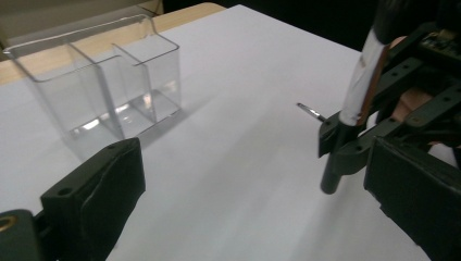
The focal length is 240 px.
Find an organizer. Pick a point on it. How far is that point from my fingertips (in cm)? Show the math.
Where the fingertips would meet: pixel (250, 146), depth ≈ 11.4 cm
Organizer: pixel (101, 69), depth ≈ 18.6 cm
Forward = object depth − fingertip depth = 18.6 − 11.4 = 7.2 cm
Right of the fingertips ≈ -11.2 cm
Down from the fingertips ≈ -5.6 cm
Straight-line distance = √(forward² + right² + down²) = √(7.2² + (-11.2)² + (-5.6)²) = 14.4 cm
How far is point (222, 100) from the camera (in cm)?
32.5
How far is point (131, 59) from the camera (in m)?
0.232
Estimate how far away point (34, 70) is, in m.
0.196
